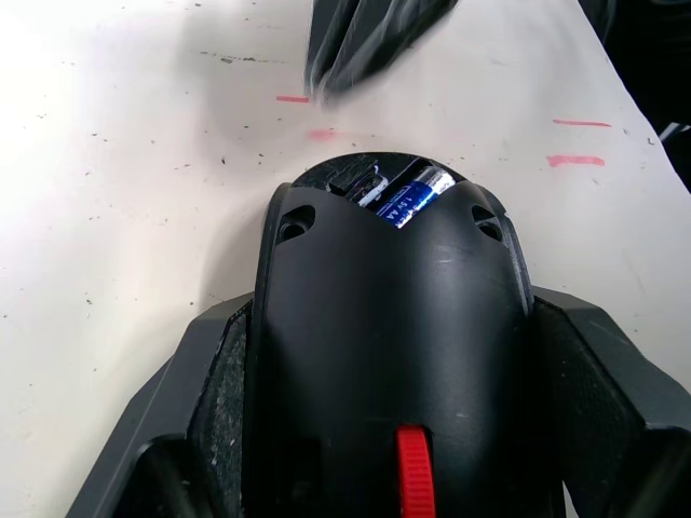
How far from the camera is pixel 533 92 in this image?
0.158m

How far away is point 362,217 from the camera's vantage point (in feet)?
0.294

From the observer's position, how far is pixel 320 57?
9.8 centimetres

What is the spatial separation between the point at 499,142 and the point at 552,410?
3.72 inches

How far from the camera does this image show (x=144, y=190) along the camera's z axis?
0.382ft

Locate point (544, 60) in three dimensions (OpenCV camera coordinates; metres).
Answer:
(0.079, -0.079, 0.169)

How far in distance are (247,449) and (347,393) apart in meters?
0.019

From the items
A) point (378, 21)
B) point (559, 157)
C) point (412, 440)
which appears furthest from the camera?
point (559, 157)

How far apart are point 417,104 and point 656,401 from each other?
11.7 centimetres

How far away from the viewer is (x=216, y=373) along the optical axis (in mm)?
64

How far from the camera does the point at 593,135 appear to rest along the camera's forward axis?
14.9cm

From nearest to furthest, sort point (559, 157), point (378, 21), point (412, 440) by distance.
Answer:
point (412, 440) < point (378, 21) < point (559, 157)

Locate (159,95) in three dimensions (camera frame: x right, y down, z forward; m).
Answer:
(-0.062, -0.053, 0.137)

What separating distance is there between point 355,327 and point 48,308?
2.90 inches

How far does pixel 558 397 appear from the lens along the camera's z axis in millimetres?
75

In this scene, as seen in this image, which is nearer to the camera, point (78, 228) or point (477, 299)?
point (477, 299)

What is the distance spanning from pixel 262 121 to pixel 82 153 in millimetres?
53

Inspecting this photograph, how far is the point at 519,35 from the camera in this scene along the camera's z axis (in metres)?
0.176

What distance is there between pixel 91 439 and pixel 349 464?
0.055 meters

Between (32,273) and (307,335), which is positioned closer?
(307,335)

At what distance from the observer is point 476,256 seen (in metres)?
0.087

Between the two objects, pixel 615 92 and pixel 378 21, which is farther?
pixel 615 92

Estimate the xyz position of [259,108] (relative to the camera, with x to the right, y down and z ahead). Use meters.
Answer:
(-0.029, -0.049, 0.138)
